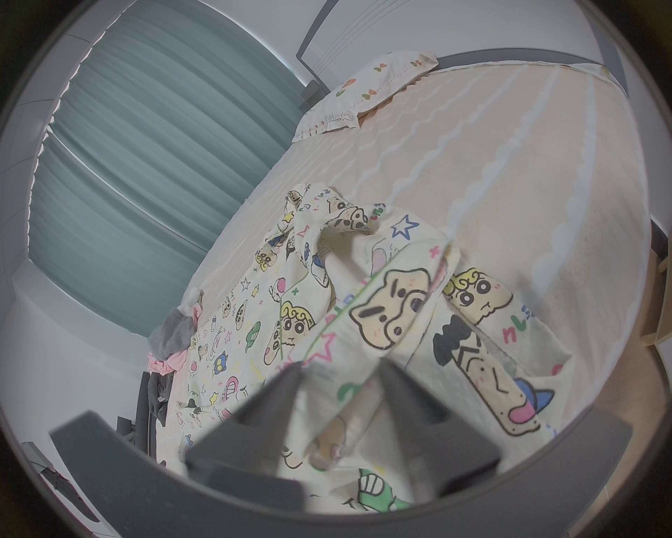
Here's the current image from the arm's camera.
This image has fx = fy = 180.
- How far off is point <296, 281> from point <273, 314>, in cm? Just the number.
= 6.6
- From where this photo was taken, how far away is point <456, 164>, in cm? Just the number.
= 14.5
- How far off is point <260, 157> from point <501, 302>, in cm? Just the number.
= 166.5
